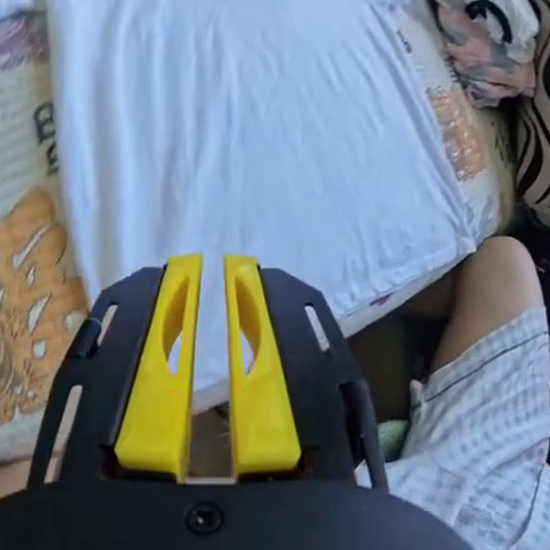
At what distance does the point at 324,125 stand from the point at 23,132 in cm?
30.7

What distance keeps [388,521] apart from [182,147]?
0.30 metres

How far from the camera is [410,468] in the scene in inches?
13.21

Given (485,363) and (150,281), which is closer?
(150,281)

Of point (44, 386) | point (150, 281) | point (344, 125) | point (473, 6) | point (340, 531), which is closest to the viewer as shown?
point (340, 531)

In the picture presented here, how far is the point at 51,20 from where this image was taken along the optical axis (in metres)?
0.22

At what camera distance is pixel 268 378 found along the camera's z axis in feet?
0.26

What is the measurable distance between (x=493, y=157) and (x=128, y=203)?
0.68m

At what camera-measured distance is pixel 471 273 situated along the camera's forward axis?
21.20 inches

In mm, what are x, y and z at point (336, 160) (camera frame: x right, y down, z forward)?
(72, -126, 371)

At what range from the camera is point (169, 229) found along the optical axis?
280 millimetres

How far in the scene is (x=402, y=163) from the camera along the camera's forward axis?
0.43 metres

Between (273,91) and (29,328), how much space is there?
1.069 feet

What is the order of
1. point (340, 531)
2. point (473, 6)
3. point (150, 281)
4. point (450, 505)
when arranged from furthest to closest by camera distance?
point (473, 6)
point (450, 505)
point (150, 281)
point (340, 531)

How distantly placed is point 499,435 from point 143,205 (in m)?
0.45

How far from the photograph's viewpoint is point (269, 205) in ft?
1.08

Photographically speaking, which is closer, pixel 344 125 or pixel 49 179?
pixel 49 179

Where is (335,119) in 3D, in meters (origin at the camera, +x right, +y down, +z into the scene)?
(0.075, -0.178, 0.373)

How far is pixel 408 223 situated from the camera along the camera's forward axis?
433 millimetres

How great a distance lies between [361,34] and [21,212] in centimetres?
48.0

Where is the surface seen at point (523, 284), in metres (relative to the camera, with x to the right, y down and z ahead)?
(0.404, 0.021, 0.484)

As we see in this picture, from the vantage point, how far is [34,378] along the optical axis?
223 millimetres

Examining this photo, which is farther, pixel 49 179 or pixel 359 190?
pixel 359 190
